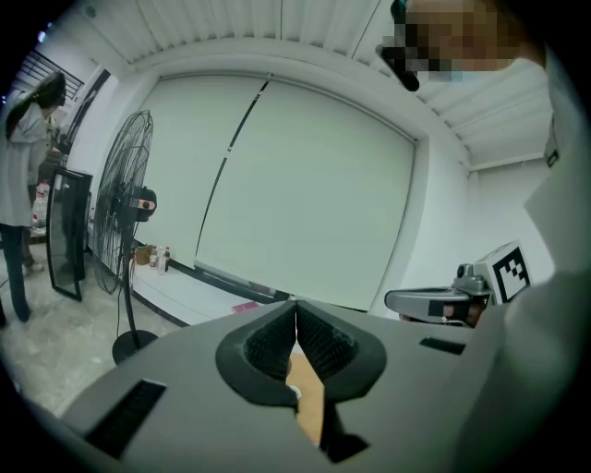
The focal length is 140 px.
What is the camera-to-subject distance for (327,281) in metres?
1.142

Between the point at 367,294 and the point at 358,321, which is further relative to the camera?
the point at 367,294

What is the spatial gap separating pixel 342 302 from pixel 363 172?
46.92 inches

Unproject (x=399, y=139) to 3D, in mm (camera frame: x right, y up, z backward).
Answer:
(1108, 1010, -1107)

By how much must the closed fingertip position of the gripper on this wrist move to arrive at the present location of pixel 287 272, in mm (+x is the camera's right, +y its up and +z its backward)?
(-69, -250, -996)

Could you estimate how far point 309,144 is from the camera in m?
1.043

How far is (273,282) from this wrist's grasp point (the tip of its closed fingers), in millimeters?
1063

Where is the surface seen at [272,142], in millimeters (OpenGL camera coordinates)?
(-183, 757, -1019)

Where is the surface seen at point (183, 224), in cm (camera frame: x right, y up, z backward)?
(-96.7, 9.2, -101.7)

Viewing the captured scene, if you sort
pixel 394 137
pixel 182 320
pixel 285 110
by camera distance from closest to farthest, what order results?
pixel 182 320, pixel 285 110, pixel 394 137

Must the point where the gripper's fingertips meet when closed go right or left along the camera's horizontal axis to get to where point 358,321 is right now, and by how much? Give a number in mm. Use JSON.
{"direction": "right", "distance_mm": 27}

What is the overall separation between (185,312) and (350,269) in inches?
57.06

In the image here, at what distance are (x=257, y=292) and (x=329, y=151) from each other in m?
1.440

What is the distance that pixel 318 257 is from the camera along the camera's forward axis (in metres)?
1.119

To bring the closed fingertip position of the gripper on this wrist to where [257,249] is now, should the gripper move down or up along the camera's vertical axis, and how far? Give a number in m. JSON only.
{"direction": "down", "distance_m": 0.067}

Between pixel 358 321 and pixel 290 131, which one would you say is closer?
pixel 358 321

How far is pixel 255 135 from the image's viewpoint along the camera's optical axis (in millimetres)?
1002

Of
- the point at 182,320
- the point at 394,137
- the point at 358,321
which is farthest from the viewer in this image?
the point at 394,137

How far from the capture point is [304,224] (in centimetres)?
109.0

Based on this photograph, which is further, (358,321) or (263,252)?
(263,252)

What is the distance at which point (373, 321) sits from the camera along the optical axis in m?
0.064

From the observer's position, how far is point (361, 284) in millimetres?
1180

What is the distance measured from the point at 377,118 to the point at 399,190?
79.1 centimetres

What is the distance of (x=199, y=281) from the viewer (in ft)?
3.679

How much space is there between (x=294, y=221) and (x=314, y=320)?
101.6 cm

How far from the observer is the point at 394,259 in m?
1.157

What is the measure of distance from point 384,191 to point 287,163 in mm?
908
